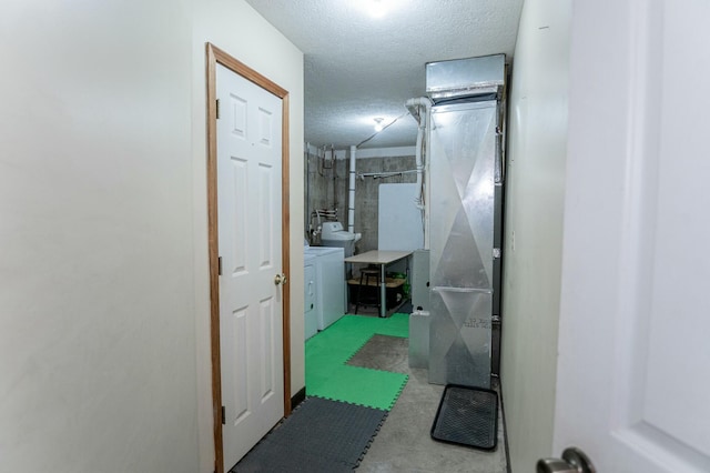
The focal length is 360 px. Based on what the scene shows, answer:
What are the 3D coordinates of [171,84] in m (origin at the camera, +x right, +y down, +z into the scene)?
(-0.74, -0.61, 1.48)

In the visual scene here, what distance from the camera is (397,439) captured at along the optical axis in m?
2.25

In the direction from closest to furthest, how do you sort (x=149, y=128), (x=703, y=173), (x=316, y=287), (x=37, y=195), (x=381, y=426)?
(x=703, y=173), (x=37, y=195), (x=149, y=128), (x=381, y=426), (x=316, y=287)

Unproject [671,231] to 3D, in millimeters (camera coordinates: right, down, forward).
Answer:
(418, -7, 480)

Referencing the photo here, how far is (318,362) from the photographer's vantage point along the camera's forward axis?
133 inches

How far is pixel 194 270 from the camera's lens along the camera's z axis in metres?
1.67

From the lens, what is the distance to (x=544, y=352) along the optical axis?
1.01 metres

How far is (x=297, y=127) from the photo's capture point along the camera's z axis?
2604mm

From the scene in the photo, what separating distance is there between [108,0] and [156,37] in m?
0.22

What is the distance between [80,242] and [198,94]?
909 millimetres

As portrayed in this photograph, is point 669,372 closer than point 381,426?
Yes

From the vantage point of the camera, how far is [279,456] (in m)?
2.06

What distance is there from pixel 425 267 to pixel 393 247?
2920 mm

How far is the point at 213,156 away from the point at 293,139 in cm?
87

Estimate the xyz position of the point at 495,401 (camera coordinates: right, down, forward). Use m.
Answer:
(1.04, 1.22, 2.69)

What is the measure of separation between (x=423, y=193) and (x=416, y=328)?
4.05 ft

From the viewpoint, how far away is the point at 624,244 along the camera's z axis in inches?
20.7

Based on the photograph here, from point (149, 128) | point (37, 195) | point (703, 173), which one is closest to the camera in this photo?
point (703, 173)

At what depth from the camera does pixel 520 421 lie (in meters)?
1.56

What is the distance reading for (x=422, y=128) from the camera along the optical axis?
11.1ft

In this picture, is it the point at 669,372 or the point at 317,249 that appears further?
the point at 317,249

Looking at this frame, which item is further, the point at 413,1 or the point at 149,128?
the point at 413,1

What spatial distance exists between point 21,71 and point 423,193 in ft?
9.49
